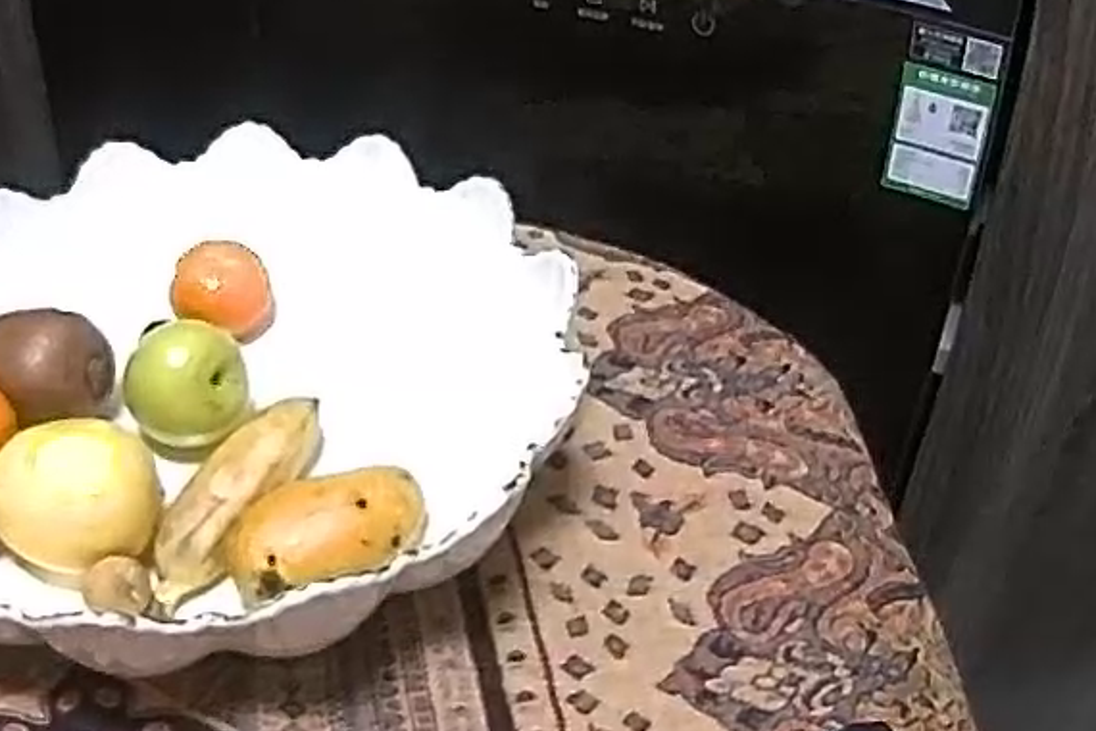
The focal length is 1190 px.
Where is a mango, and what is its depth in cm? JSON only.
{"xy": [327, 531], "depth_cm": 37.3}
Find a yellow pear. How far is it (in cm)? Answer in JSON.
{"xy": [74, 499], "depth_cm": 38.5}
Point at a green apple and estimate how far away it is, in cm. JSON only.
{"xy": [189, 383], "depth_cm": 44.0}
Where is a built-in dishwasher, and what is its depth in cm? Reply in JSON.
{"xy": [554, 47], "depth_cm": 57.8}
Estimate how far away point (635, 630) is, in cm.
39.3
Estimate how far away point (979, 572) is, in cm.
62.9
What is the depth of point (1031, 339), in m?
0.530
